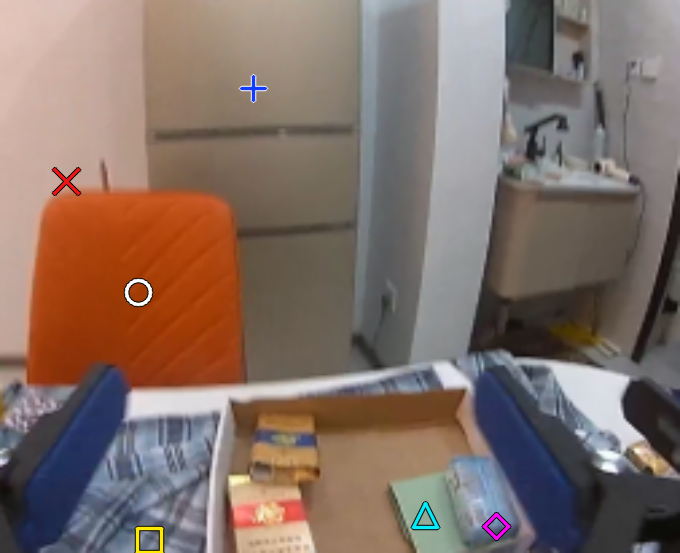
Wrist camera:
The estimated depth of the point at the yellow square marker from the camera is 0.28 m.
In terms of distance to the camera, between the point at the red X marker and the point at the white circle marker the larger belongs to the point at the red X marker.
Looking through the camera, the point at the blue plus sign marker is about 0.91 m away.
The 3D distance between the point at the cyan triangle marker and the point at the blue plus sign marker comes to 0.89 m.
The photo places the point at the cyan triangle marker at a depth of 0.31 m.
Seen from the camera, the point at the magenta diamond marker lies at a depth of 0.28 m.
